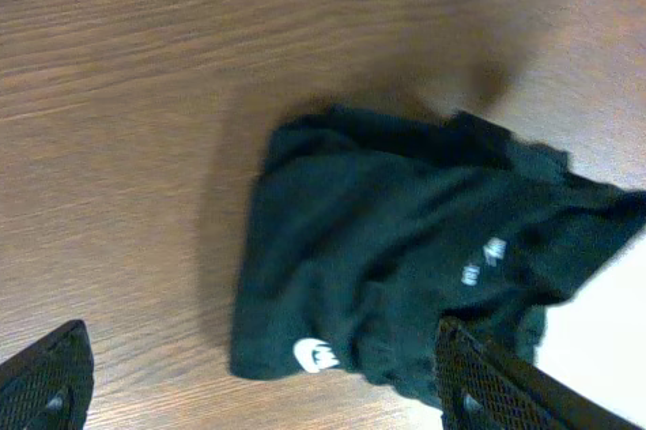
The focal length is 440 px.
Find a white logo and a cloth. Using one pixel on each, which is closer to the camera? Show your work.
White logo: at (312, 350), depth ≈ 23.4 cm
Cloth: at (423, 221), depth ≈ 20.9 cm
Compare the depths: 20.9 < 23.4
Closer: cloth
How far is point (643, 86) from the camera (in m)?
0.28
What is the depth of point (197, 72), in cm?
25.2
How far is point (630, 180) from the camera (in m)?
0.29
